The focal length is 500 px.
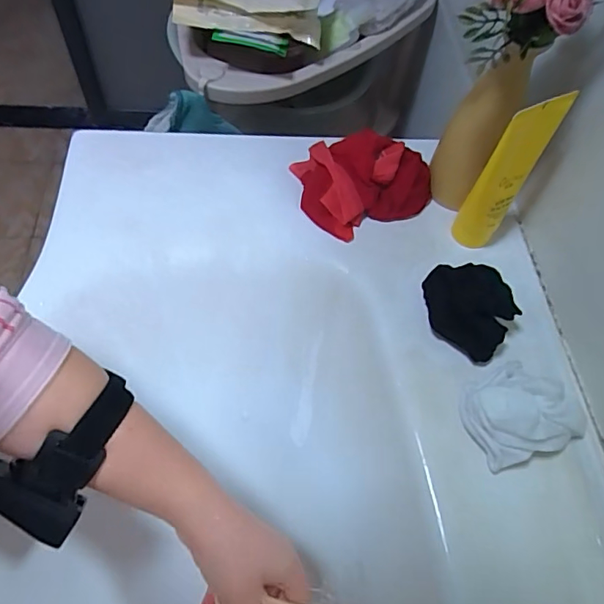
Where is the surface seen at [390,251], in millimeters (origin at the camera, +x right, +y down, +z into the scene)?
(83, -48, 470)

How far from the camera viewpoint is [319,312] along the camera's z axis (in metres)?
0.458

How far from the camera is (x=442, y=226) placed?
1.615ft

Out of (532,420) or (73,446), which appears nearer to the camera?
(73,446)

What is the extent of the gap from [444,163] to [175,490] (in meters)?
0.373

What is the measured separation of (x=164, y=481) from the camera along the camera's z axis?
315 mm

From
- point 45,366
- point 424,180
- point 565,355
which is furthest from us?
point 424,180

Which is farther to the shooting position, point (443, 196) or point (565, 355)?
point (443, 196)

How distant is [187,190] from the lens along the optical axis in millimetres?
493

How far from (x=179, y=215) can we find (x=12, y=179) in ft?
4.470

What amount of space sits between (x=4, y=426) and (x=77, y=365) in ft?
0.163

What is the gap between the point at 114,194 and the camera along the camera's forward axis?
47.8 cm

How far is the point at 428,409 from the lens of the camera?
1.359 ft

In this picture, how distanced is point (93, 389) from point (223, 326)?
0.557 feet

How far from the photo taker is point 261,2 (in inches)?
21.31

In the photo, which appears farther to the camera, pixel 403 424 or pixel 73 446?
pixel 403 424

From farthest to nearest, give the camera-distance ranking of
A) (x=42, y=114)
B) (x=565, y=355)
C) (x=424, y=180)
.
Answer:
1. (x=42, y=114)
2. (x=424, y=180)
3. (x=565, y=355)

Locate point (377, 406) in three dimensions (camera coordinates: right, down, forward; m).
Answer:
(0.066, 0.090, 0.432)

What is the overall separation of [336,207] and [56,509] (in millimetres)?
329

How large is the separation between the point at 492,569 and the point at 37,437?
0.329 m

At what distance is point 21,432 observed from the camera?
284 millimetres

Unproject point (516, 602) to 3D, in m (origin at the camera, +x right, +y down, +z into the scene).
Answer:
(0.154, 0.216, 0.358)

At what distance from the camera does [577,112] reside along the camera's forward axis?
0.408m
